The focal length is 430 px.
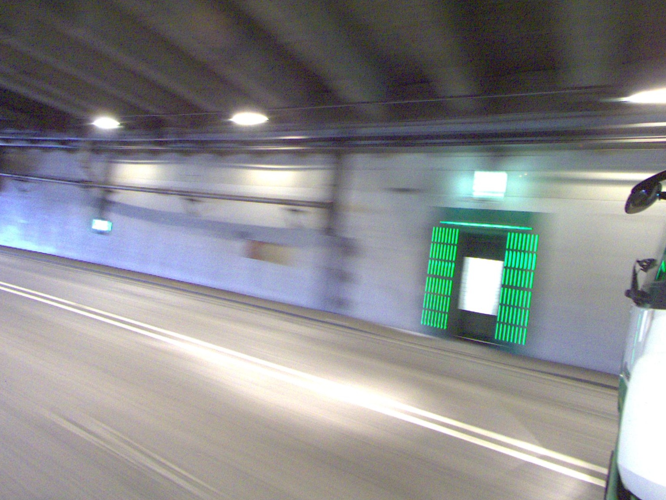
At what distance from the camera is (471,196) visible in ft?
30.0

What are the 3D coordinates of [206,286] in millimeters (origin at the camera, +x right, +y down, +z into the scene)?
(-3743, 1060, 13166)

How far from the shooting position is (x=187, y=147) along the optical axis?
14.2 meters

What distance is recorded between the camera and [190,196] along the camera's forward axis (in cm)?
1326

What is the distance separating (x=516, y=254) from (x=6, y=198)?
787 inches

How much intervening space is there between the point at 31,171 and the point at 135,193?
6.13 meters

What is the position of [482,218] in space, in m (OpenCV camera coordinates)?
(3.16, -0.63, 8.94)

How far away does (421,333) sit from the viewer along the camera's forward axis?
9.42 metres

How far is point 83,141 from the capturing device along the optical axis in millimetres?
16038

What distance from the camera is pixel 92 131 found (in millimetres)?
16604

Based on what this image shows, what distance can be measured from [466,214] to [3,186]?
19.2 metres

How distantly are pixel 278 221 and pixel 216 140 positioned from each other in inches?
131

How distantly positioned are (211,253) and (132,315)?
5593mm

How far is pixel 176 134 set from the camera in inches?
572

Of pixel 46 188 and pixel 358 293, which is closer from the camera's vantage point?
pixel 358 293

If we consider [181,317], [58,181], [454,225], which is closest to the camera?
[181,317]

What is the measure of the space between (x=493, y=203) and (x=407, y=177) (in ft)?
6.94

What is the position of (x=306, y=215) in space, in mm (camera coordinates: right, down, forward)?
(-685, -874, 11522)

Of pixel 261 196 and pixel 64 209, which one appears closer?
pixel 261 196

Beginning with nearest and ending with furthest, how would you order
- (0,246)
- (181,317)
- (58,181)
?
(181,317), (58,181), (0,246)

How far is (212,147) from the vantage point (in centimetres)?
1363

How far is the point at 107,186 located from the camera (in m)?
15.3

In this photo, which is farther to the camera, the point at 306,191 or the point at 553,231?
the point at 306,191
